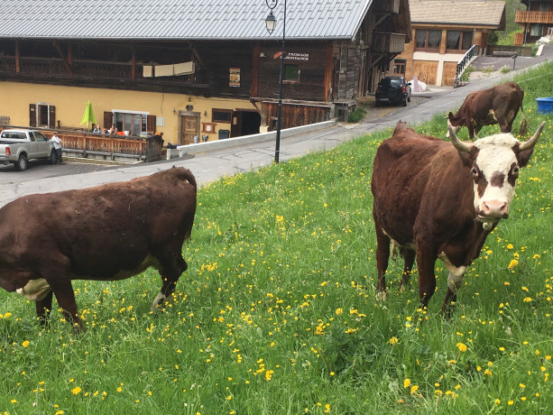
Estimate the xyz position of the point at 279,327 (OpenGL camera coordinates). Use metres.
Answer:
(0.03, -1.13, -5.63)

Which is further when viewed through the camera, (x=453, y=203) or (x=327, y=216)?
(x=327, y=216)

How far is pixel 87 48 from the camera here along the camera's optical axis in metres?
37.6

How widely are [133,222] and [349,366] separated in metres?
3.60

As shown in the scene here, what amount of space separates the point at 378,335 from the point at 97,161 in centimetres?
2983

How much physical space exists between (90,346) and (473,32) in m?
59.0

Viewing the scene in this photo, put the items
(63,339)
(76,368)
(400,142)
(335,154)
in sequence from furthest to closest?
(335,154) > (400,142) > (63,339) > (76,368)

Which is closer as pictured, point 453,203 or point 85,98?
point 453,203

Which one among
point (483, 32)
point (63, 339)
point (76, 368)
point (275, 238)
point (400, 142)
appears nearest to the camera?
point (76, 368)

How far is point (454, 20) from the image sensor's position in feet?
193

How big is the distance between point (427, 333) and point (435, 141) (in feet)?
9.74

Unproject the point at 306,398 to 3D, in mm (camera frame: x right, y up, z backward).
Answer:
(220, -1406, -4419)

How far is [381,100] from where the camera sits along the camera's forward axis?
36884mm

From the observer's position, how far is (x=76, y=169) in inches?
1212

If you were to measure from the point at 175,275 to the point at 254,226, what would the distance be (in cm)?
418

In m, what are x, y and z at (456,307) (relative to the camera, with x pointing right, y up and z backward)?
(1.71, -0.95, -5.81)

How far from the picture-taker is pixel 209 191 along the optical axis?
1596 cm

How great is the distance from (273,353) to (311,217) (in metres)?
6.50

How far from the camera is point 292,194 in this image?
14294mm

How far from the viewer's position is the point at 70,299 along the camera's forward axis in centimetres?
688

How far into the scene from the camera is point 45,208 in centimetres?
698

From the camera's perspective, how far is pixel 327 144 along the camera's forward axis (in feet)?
83.2
